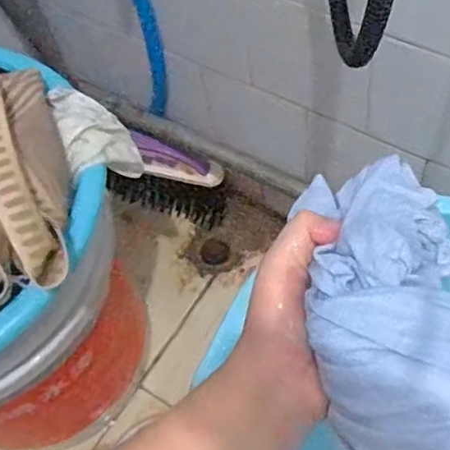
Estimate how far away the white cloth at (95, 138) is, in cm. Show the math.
Edge pixels: (47, 92), (142, 173)
Physical size ~ 11.2 cm
Apparent size = sqrt((142 - 47)**2 + (173 - 92)**2) = 125 px
Focal length ~ 610 px
Depth = focal length * physical size / apparent size = 610 * 11.2 / 125 = 54.7 cm
